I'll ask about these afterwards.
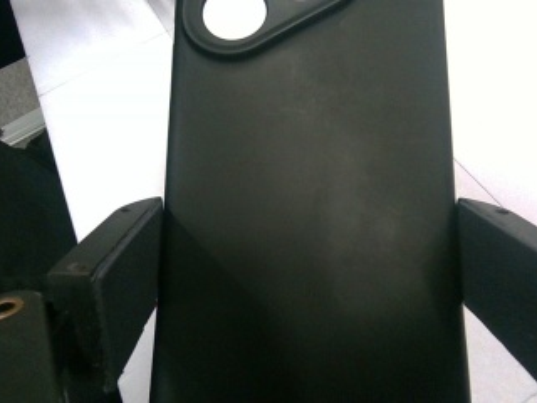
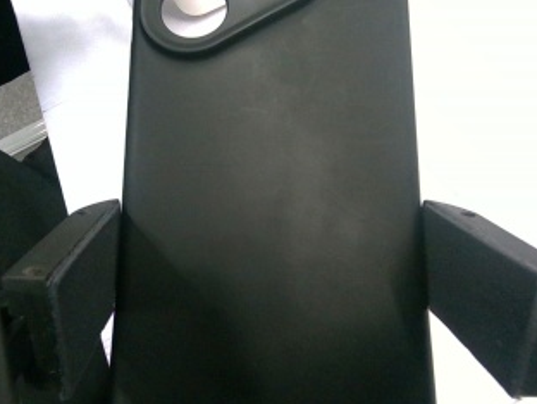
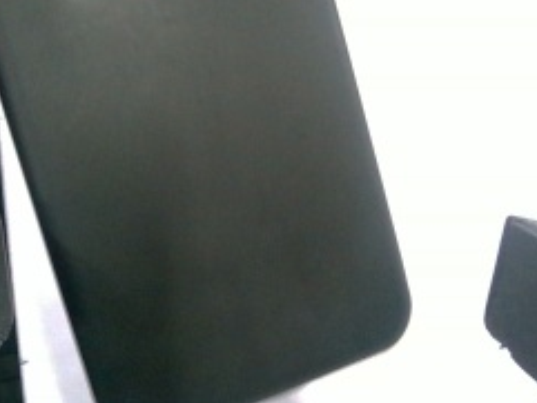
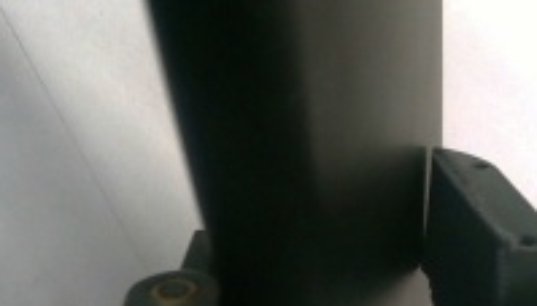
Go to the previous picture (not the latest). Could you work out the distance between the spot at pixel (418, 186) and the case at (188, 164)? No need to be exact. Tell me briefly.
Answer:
~17 centimetres
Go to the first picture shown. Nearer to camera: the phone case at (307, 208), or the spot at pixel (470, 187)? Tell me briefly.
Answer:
The phone case at (307, 208), by the look of it.
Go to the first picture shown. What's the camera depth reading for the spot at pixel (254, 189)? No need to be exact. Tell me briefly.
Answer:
8 centimetres or so.
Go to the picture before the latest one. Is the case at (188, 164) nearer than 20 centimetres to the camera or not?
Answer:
yes
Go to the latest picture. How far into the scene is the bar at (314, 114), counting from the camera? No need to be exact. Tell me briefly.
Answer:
Looks like 6 centimetres.
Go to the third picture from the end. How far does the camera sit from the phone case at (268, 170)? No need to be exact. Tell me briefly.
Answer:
The phone case at (268, 170) sits about 8 centimetres away.
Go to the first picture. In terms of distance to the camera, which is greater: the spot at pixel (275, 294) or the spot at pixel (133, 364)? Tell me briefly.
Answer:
The spot at pixel (133, 364) is the farther one.
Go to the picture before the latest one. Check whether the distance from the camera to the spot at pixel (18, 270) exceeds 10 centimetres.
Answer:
yes
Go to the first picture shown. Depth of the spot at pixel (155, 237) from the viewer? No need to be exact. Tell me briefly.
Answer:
Approximately 8 centimetres.
